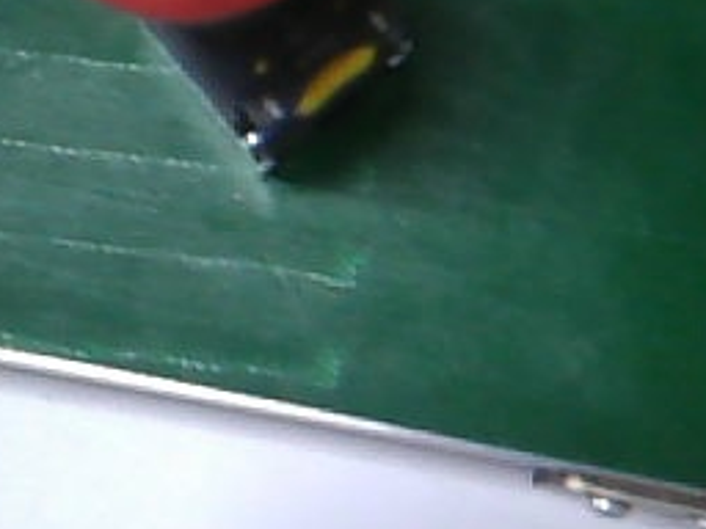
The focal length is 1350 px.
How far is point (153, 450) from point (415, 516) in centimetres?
5.4

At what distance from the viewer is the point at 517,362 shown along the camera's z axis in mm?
209

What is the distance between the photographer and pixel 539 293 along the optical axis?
210mm

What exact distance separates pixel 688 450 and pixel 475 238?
45 mm

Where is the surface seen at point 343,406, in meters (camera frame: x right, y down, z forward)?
(-0.001, 0.022, 0.210)

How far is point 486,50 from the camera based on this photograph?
217mm

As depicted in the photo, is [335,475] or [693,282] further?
[335,475]

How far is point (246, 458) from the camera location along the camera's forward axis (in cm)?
27.9

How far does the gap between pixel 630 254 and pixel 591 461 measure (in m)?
0.032

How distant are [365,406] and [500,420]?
0.068 feet

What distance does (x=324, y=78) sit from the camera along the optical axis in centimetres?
19.7

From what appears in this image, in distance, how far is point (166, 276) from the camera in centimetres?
21.4

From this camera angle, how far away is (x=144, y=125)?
8.56 inches

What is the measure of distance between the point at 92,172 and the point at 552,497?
117 mm

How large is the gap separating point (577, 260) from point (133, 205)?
70 millimetres

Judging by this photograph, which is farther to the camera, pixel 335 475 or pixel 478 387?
pixel 335 475

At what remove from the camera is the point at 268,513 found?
277mm

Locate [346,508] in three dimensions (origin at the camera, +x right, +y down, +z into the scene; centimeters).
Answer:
(-0.1, 4.8, 27.6)

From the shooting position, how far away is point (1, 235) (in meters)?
0.216

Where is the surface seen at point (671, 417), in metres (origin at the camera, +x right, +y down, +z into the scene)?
(0.048, 0.023, 0.207)
